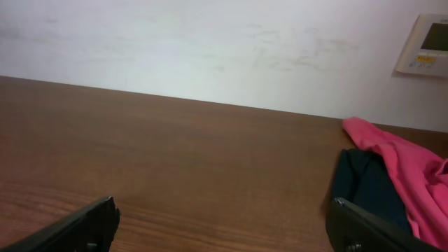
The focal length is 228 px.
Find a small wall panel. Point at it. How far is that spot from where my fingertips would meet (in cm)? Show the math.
Where the fingertips would meet: pixel (221, 209), depth ~ 9.5 cm
Small wall panel: pixel (427, 45), depth ~ 51.9 cm
Forward = object depth - fingertip depth = 51.9 - 9.5 = 42.4 cm
Right of the fingertips ~ 47.3 cm
Down from the fingertips ~ -21.8 cm
Distance = sqrt(forward**2 + right**2 + down**2) = sqrt(42.4**2 + 47.3**2 + (-21.8)**2) = 67.2 cm
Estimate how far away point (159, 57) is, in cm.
60.7
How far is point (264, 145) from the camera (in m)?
0.466
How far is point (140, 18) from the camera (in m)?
0.569
